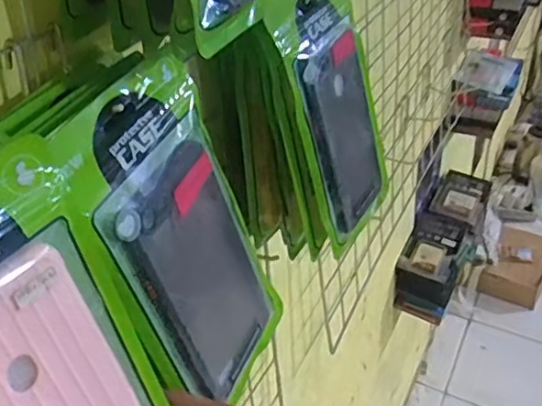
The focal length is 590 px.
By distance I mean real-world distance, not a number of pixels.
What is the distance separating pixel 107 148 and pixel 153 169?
0.030m

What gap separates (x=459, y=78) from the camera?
4.194ft

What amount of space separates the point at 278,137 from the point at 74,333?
246 millimetres

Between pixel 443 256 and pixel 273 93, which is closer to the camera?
pixel 273 93

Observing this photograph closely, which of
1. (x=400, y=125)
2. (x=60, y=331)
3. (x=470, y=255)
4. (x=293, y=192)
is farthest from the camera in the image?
(x=470, y=255)

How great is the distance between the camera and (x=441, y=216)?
133.7 centimetres

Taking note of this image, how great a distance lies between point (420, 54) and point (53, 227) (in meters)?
0.830

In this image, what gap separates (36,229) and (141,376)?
0.321 feet

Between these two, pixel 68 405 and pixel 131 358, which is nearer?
pixel 68 405

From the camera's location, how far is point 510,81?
4.378 feet

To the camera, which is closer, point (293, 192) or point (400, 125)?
point (293, 192)

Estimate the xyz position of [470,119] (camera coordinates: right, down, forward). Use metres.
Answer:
(0.434, -0.186, 1.337)

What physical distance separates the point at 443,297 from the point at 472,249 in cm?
19.4

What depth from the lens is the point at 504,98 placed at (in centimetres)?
131.0

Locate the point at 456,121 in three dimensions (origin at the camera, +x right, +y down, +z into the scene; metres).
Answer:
(0.400, -0.180, 1.322)

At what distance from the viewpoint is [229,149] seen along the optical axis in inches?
18.74

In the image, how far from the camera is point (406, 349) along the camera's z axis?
5.812 feet

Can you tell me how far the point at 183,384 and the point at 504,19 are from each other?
45.76 inches

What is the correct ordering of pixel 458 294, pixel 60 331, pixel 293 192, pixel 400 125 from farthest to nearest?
pixel 458 294
pixel 400 125
pixel 293 192
pixel 60 331

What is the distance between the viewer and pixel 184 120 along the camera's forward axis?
315 millimetres

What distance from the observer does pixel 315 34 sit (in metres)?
0.430

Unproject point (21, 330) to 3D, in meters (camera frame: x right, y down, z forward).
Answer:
(-0.097, 0.050, 0.224)

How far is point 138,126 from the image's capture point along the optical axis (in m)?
0.287
